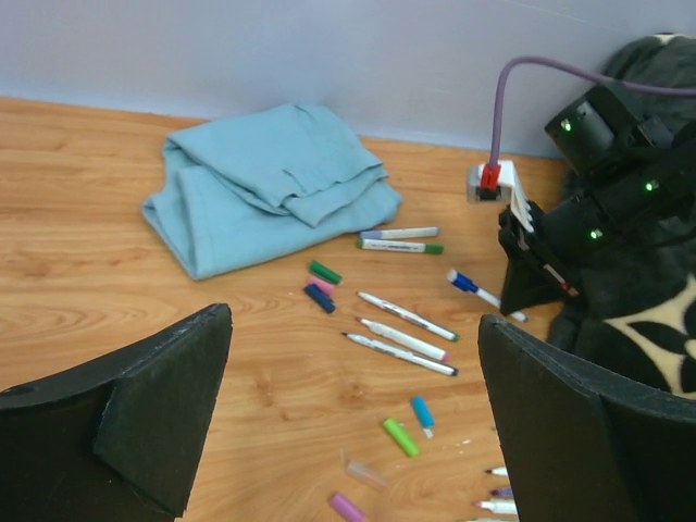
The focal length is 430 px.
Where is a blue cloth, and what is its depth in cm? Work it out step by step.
Location: (265, 178)
Edge pixels: (146, 217), (371, 154)
Size in the image = sqrt((371 - 146)^2 + (217 - 154)^2) = 234 px
True size: about 30.2 cm
Depth = focal length * true size / size in the image = 430 * 30.2 / 234 = 55.5 cm
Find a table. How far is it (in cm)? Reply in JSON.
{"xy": [65, 272], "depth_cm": 42.5}
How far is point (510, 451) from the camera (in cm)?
11.5
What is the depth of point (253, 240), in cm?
48.1
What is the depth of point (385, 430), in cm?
41.5
